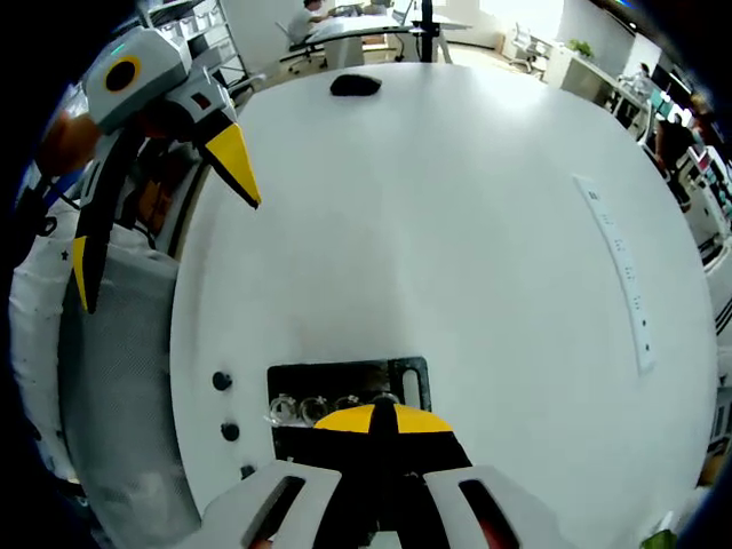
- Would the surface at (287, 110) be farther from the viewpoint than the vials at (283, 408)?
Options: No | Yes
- Yes
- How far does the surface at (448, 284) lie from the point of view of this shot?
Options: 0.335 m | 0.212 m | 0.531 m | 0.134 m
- 0.212 m
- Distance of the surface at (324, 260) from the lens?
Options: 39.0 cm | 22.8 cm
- 22.8 cm
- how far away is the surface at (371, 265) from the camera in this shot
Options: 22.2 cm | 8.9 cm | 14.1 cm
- 22.2 cm
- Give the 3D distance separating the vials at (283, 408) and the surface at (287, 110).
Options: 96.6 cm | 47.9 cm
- 47.9 cm
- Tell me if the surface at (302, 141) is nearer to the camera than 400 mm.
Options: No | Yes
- Yes
